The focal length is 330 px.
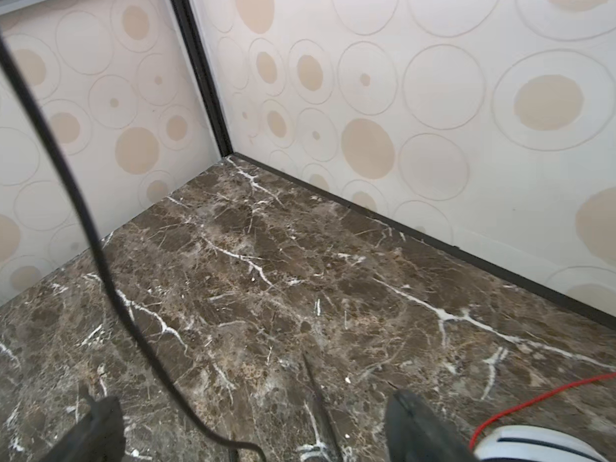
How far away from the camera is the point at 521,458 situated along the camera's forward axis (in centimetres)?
27.8

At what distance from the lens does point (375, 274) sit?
524 mm

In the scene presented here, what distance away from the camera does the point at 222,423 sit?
394mm

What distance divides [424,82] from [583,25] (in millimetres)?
157

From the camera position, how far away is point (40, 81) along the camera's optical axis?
54.3 centimetres

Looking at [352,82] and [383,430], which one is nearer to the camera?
[383,430]

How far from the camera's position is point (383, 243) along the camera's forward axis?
22.22 inches

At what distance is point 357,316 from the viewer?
0.477m

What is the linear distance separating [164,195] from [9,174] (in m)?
0.328

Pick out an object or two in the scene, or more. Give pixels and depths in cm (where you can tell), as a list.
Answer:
- white headphones (545,449): 27.7 cm
- black cord (90,233)

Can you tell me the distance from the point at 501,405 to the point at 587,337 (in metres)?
0.132

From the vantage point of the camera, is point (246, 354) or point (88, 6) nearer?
point (246, 354)

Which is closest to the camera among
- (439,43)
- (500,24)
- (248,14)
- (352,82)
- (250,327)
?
(500,24)

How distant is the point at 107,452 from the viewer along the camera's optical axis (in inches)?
3.08

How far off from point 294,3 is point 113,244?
54.7 cm

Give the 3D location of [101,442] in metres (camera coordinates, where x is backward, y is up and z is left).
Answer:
(-0.075, -0.048, 0.050)

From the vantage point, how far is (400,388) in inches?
16.05

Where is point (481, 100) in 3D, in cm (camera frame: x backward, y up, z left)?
(-43.2, 14.6, -20.1)
